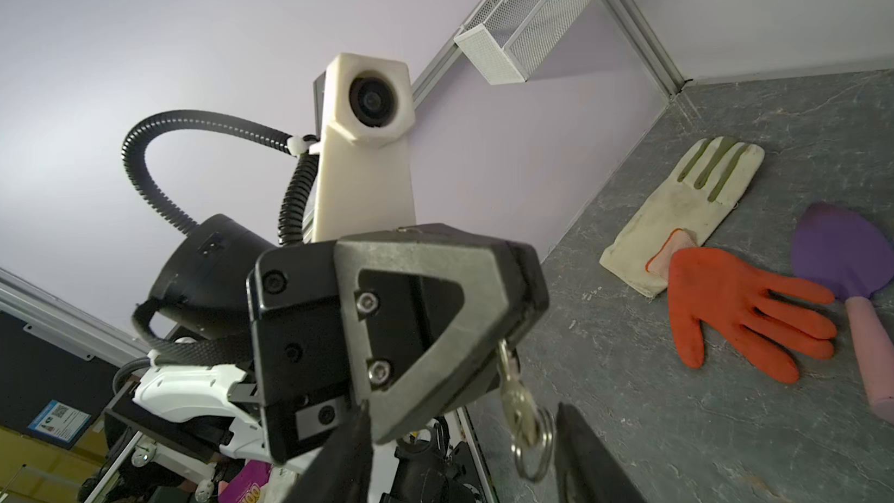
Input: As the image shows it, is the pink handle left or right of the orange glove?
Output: right
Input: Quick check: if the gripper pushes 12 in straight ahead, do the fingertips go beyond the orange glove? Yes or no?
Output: yes
